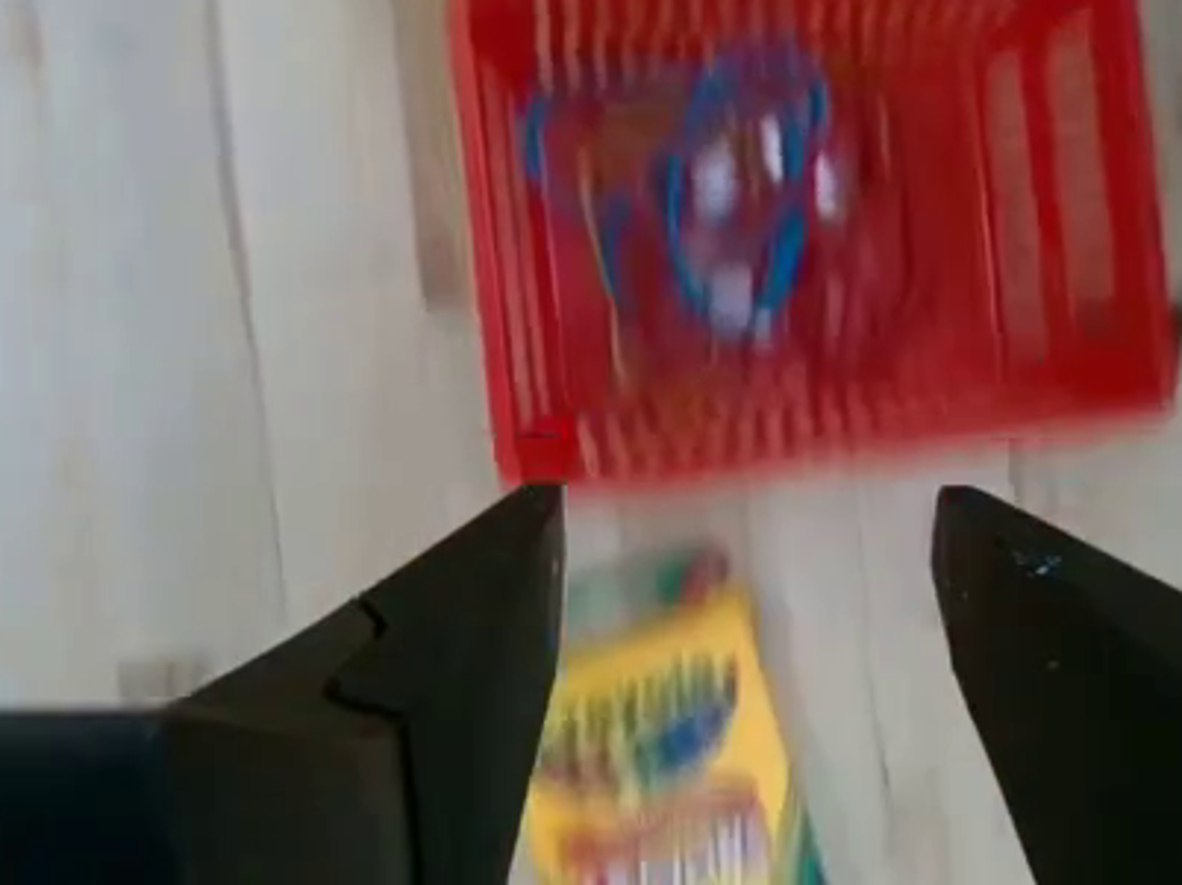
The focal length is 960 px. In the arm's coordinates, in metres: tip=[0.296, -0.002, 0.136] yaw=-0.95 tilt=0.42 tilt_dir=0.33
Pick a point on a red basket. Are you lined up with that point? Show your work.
Red basket: pixel (965, 33)
Where the gripper would land: (656, 467)
Gap right in the picture ~ 0.085 m
Gap up in the picture ~ 0.110 m
Picture right, in the arm's axes = (cos(yaw), sin(yaw)) = (cos(-0.95), sin(-0.95)) = (0.582, -0.813)
Picture up, in the arm's axes = (-sin(yaw), cos(yaw)) = (0.813, 0.582)
Move = gap right * picture right + gap up * picture up = 0.085 * (0.582, -0.813) + 0.110 * (0.813, 0.582) = (0.139, -0.005) m
Target = tip + move = (0.296, -0.002) + (0.139, -0.005) = (0.435, -0.007) m
Distance to move = sqrt(0.139**2 + (-0.005)**2) = 0.139 m
Lined up (within 0.02 m)? 0.139 >= 0.02, so no
